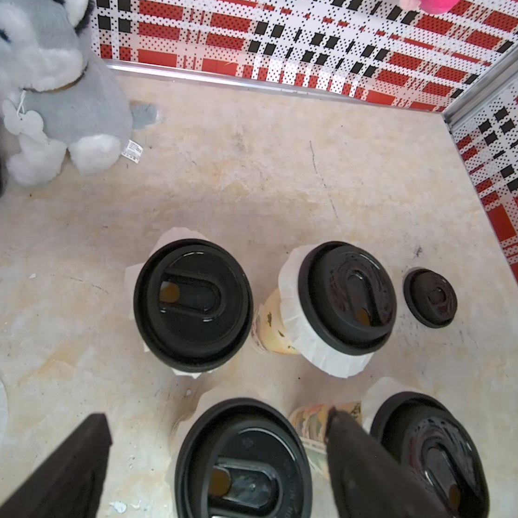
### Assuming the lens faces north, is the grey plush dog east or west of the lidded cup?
west

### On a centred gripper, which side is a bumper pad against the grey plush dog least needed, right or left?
right

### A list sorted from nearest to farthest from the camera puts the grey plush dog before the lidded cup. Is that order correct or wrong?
wrong

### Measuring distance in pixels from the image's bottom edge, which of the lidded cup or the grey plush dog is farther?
the grey plush dog

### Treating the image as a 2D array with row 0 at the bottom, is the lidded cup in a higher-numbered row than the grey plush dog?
no

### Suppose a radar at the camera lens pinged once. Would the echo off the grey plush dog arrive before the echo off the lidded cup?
no

